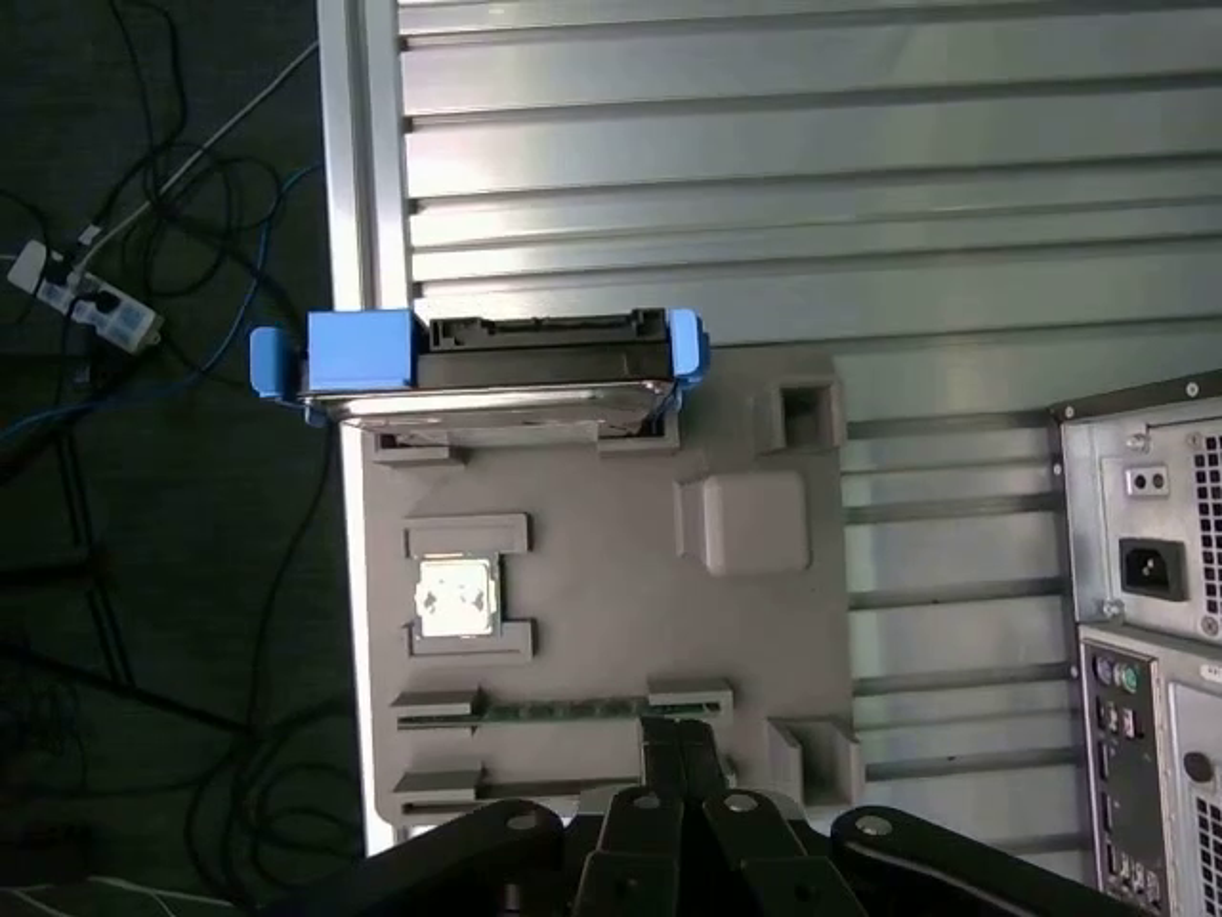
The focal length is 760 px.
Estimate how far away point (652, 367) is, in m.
0.20
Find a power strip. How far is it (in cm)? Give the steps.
Position in the image: (121, 319)
Edge pixels: (75, 321), (100, 279)
Size in pixels = sqrt((100 - 75)^2 + (321 - 279)^2) = 49 px
Real size: about 7.3 cm
Distance from the camera = focal length * real size / size in pixels = 760 * 7.3 / 49 = 113.2 cm
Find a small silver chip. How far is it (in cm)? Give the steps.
Position in the image: (461, 583)
Edge pixels: (415, 596), (497, 596)
Size in pixels = 497 - 415 = 82 px
Real size: about 3.5 cm
Distance from the camera = focal length * real size / size in pixels = 760 * 3.5 / 82 = 32.4 cm
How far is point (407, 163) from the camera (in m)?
0.35
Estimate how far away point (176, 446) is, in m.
1.14
